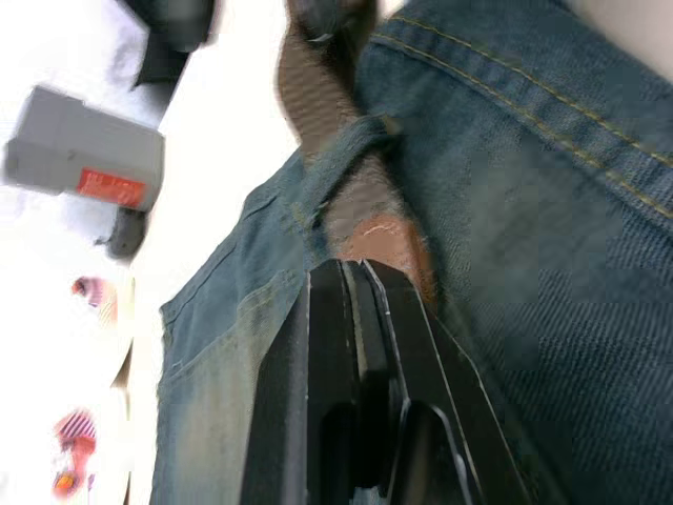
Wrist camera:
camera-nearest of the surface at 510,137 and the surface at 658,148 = The surface at 658,148.
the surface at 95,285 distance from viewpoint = 22 in.
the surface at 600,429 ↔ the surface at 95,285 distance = 24 in.
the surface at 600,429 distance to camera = 3 in.
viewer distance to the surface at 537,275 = 4 in.
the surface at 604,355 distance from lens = 3 in.
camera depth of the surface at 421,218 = 5 in.
